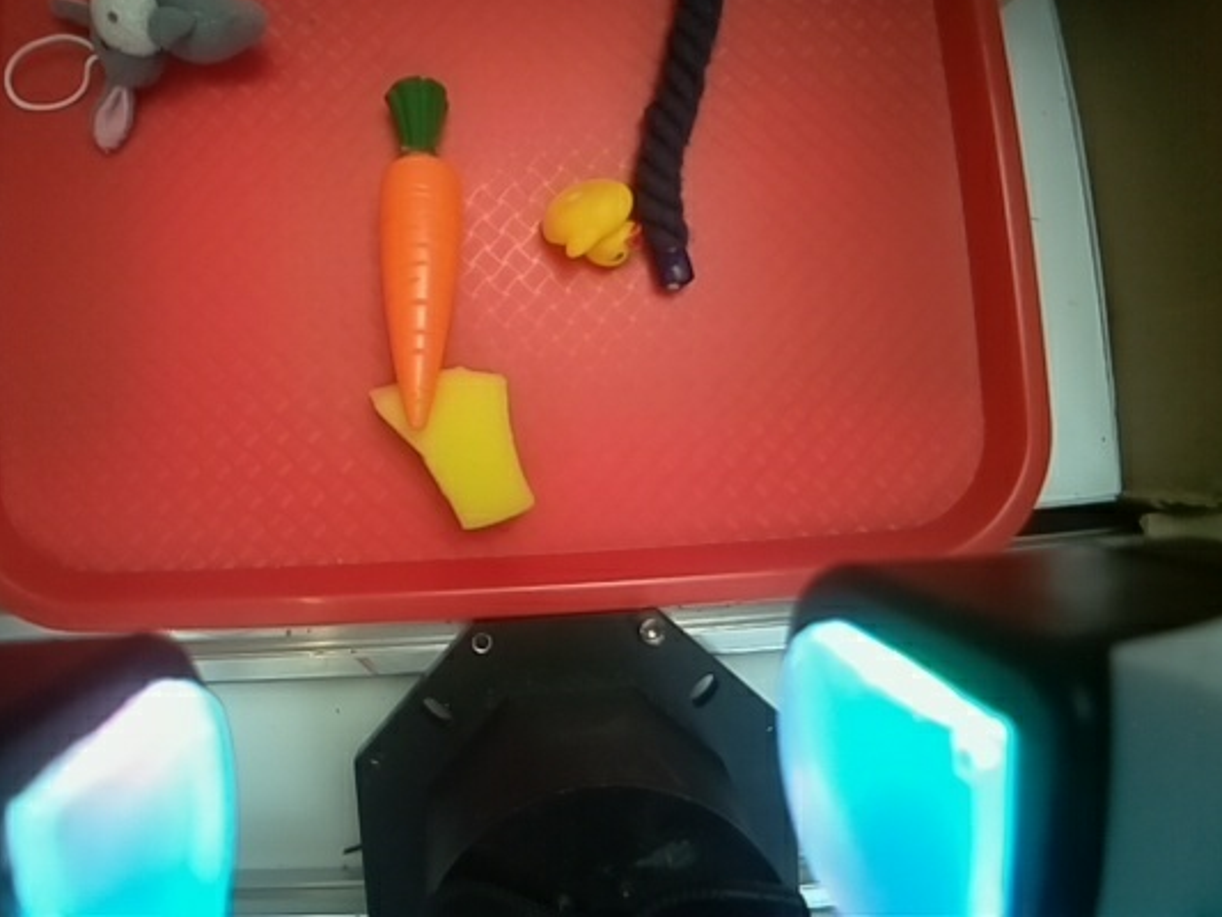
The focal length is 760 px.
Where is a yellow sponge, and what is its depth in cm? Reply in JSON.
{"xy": [461, 443], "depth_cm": 24.5}
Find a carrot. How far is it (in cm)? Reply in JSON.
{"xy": [423, 246], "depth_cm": 24.9}
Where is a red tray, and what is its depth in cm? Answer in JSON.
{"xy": [498, 585], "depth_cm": 25.5}
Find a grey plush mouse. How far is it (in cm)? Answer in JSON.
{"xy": [161, 17], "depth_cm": 24.7}
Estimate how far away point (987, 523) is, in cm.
26.4
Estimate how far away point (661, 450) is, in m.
0.27
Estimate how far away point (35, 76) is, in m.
0.28
